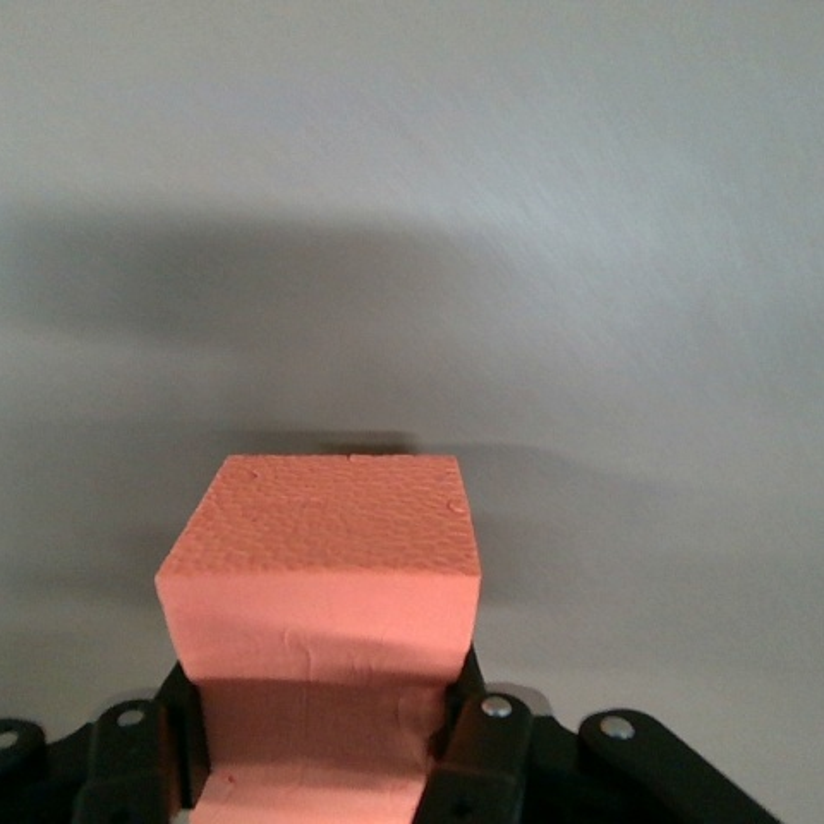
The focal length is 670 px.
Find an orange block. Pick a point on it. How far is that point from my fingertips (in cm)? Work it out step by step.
Where the fingertips would meet: at (334, 656), depth ≈ 16.4 cm
Orange block: at (318, 582), depth ≈ 11.4 cm
Forward = object depth − fingertip depth = 11.4 − 16.4 = -5.0 cm
Right of the fingertips ≈ 0.0 cm
Down from the fingertips ≈ -3.1 cm
Straight-line distance = √(forward² + right² + down²) = √((-5.0)² + 0.0² + (-3.1)²) = 5.9 cm
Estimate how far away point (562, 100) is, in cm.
18.1
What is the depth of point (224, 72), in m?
0.183
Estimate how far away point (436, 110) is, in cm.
18.3
